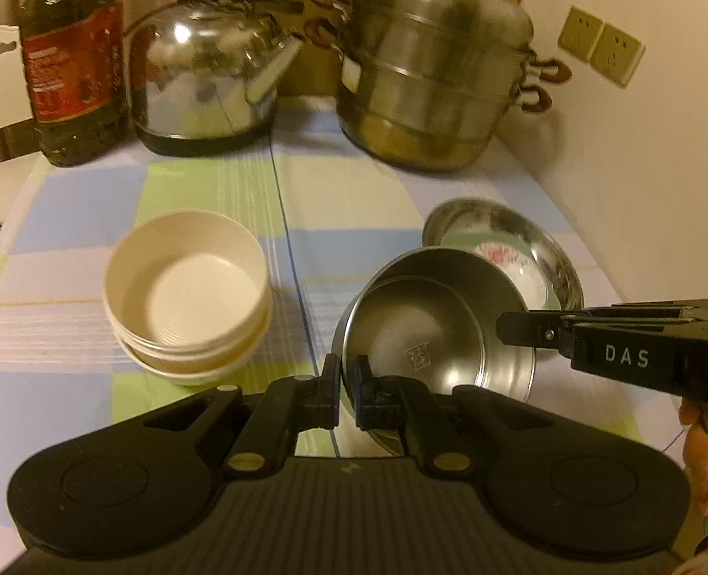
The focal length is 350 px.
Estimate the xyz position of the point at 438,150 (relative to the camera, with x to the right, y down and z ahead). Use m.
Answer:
(0.117, -0.189, 0.448)

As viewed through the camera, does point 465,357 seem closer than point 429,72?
Yes

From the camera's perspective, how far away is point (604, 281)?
1.452 feet

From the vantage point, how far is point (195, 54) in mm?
321

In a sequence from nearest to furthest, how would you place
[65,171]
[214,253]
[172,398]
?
[172,398] < [214,253] < [65,171]

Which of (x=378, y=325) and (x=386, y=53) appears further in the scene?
(x=386, y=53)

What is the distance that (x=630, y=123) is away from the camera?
0.362 meters

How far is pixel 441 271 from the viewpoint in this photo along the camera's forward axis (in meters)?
0.196

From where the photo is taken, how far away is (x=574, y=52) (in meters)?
0.413

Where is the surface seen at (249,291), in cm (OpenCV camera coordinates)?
(-8.2, 0.4, 26.6)

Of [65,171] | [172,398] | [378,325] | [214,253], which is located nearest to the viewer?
[378,325]

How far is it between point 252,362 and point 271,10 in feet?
1.385

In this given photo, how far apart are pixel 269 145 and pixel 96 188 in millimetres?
253

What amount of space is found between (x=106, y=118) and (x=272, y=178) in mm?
268

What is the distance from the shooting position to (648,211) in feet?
1.212

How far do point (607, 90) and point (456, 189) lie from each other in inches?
12.76

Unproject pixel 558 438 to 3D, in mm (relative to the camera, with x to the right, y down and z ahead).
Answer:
(45, 33, 62)

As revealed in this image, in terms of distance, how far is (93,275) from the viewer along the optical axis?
0.282 m

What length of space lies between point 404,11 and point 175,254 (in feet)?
1.207

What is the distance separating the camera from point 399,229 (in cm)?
40.8

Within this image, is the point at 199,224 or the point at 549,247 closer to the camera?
the point at 199,224

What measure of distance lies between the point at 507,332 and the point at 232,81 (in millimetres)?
407

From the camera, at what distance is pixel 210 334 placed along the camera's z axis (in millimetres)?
243
